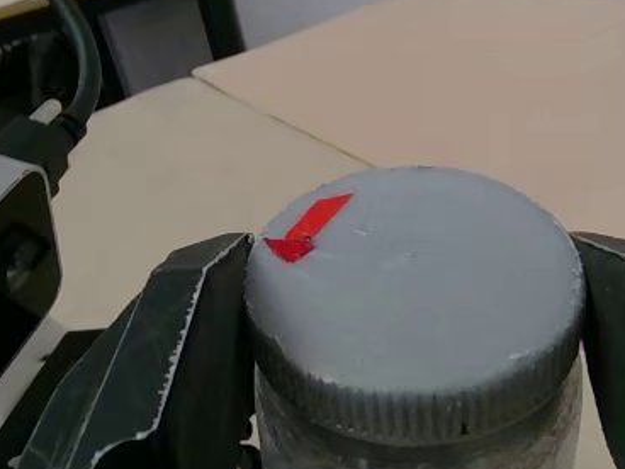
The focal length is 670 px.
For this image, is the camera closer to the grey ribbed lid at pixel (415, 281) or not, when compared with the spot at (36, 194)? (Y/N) Y
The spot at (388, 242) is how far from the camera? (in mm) about 94 millimeters
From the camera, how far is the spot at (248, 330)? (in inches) about 3.6 inches
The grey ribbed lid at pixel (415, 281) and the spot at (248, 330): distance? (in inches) about 0.9 inches
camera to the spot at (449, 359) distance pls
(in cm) about 7.8 centimeters
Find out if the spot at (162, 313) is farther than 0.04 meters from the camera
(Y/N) Y
